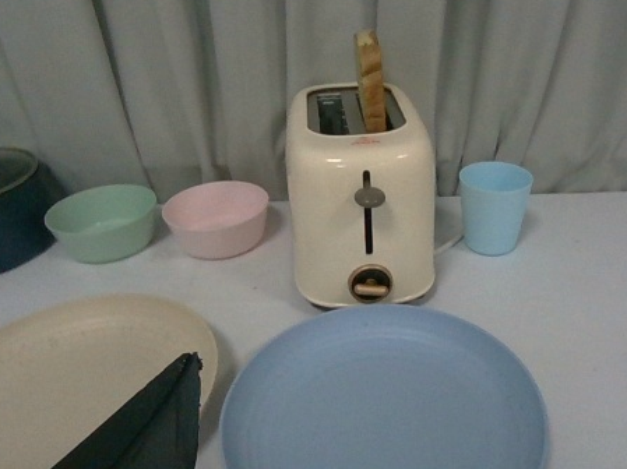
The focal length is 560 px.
end effector lateral offset to the beige plate at [45, 401] ... Left 254mm
the blue plate at [384, 426] distance (gripper tips) ... 325mm
the beige plate at [45, 401] approach-axis distance ahead of gripper ... 230mm
Gripper-view vertical move to the beige plate at [45, 401] ... Down
